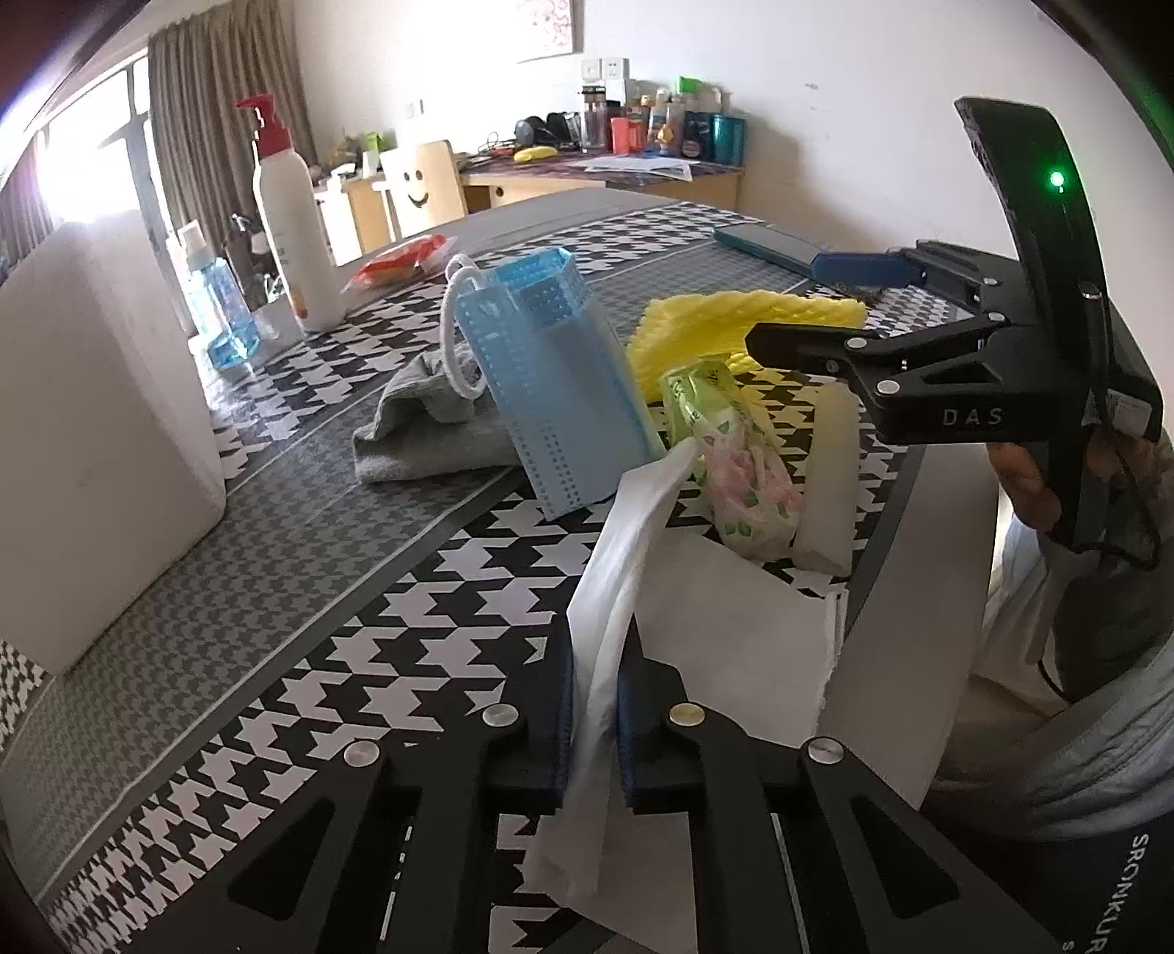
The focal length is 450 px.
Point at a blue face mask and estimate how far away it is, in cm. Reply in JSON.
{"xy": [552, 362], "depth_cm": 11.7}
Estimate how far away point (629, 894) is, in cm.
8.3
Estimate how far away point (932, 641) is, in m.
0.122
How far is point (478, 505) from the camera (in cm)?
16.6
